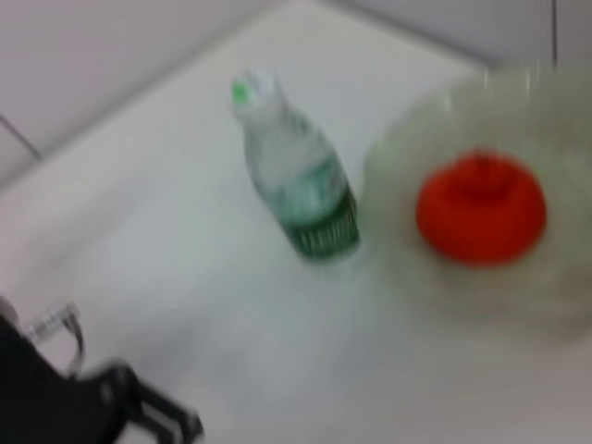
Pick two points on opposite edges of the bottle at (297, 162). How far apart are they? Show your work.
Actual size ≈ 5.4 cm
Edge pixels: (254, 184), (331, 146)
Size in pixels = √((331 - 254)² + (184 - 146)²) = 86 px
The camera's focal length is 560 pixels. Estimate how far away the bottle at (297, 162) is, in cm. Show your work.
Depth = focal length · actual size / size in pixels = 560 · 5.4 / 86 = 35.2 cm
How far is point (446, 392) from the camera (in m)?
0.344
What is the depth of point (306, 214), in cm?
36.0
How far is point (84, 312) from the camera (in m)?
0.490
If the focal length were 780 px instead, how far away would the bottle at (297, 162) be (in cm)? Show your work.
Depth = focal length · actual size / size in pixels = 780 · 5.4 / 86 = 49.0 cm
